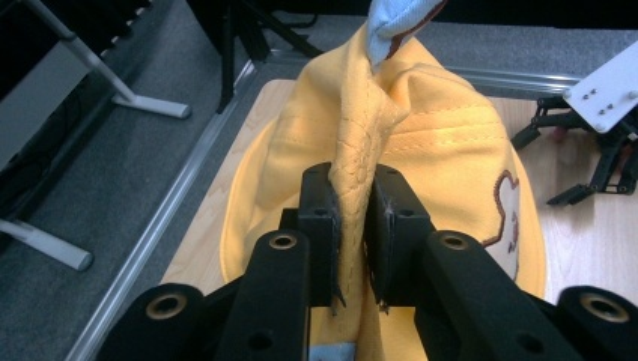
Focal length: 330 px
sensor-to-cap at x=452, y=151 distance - 13.0 cm
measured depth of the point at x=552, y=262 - 36.1 cm
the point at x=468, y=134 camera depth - 13.0 cm
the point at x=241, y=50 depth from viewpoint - 163.2 cm
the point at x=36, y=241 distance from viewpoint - 127.9 cm
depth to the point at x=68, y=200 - 140.8 cm
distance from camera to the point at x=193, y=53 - 173.9 cm
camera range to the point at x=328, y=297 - 8.2 cm
